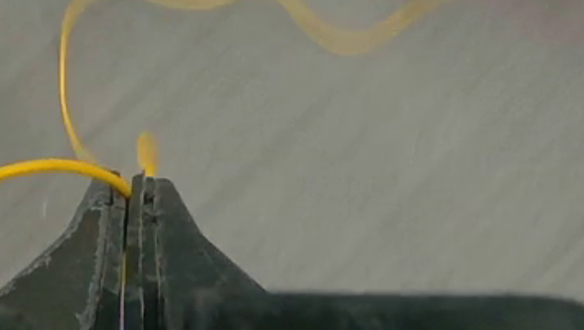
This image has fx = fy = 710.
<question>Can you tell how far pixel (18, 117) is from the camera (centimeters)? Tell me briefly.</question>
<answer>The depth of pixel (18, 117) is 34.3 cm.</answer>
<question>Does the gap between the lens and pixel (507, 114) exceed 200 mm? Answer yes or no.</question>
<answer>yes</answer>
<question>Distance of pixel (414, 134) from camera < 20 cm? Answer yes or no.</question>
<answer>no</answer>
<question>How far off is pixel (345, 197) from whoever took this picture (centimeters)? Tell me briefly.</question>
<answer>Pixel (345, 197) has a depth from the camera of 36.9 cm.</answer>
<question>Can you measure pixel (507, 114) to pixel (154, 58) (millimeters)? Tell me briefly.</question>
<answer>Pixel (507, 114) and pixel (154, 58) sit about 180 mm from each other.</answer>
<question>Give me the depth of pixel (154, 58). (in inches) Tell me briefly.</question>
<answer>Pixel (154, 58) sits 14.0 in from the camera.</answer>
